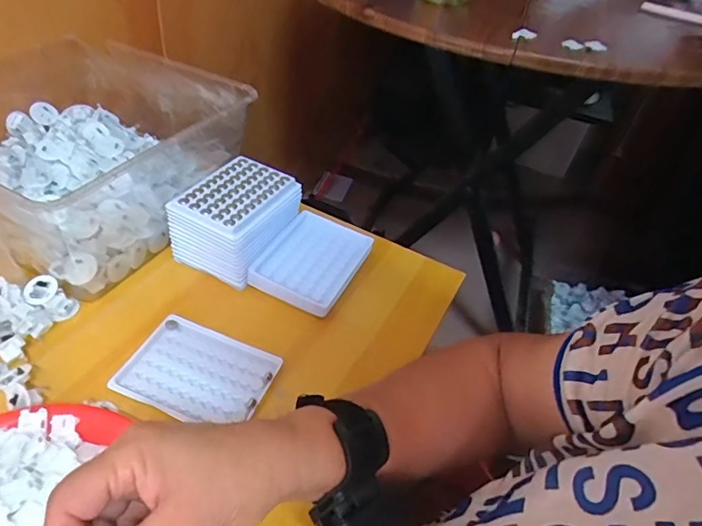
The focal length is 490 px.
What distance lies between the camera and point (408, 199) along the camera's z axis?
1.458 m

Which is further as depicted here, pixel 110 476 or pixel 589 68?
pixel 589 68

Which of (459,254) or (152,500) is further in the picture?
(459,254)

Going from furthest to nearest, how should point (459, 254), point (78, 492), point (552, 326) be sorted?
point (552, 326) > point (459, 254) > point (78, 492)

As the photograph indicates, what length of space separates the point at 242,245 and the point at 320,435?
27.3 cm

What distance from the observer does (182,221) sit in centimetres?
51.3

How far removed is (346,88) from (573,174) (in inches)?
28.83

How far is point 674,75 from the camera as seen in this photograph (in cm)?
54.4

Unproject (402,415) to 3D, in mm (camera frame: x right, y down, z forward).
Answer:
(34, 104, 335)

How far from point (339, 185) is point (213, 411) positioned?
1121mm

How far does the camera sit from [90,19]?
62.4 cm

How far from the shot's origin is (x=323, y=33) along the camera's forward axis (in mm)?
1057

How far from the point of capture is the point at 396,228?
1317 millimetres

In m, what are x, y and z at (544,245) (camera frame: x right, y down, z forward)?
(0.591, -0.052, 1.551)

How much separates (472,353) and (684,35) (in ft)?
1.856

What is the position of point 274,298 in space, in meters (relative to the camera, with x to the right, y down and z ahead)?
(-0.084, 0.038, 0.528)

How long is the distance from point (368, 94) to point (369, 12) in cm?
67.1

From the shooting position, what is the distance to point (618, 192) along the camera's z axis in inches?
59.71

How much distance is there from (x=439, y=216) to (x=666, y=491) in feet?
2.502

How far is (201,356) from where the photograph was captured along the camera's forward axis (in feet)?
1.499

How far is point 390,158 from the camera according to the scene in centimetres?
147.7

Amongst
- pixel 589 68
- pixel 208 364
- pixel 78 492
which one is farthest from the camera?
pixel 589 68

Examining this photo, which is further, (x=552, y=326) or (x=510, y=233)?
(x=510, y=233)
